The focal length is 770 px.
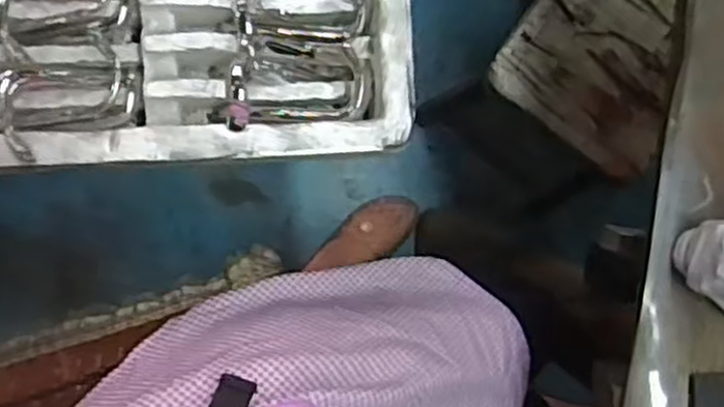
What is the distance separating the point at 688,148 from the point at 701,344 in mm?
126

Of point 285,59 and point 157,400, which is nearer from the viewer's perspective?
point 157,400

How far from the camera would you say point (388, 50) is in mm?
588

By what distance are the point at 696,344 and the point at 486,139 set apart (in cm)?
81.4

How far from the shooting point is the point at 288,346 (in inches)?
21.87

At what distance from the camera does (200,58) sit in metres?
0.625

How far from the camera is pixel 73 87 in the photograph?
0.579 m

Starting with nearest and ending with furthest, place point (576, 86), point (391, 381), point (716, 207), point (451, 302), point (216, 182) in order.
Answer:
1. point (716, 207)
2. point (391, 381)
3. point (451, 302)
4. point (576, 86)
5. point (216, 182)

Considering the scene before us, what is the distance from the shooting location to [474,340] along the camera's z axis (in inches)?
25.87

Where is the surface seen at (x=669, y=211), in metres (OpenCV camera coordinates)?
(0.195, 0.005, 0.500)

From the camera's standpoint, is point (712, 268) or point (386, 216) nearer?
point (712, 268)

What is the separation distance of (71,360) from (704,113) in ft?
1.627

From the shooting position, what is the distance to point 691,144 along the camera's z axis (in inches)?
19.71

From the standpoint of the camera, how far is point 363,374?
55.3 cm

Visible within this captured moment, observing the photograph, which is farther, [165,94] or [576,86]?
[576,86]

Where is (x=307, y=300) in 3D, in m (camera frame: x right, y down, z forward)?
(-0.047, 0.082, 0.644)

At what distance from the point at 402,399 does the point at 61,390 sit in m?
0.267

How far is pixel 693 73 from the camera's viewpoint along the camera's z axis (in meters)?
0.497

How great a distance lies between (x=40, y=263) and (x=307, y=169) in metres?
0.466

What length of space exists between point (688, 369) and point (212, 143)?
1.172 feet

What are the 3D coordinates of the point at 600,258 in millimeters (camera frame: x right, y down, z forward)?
(245, 57, 808)

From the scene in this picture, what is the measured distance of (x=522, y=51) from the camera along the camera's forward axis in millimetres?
900

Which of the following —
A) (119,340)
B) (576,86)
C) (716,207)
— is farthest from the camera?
(576,86)
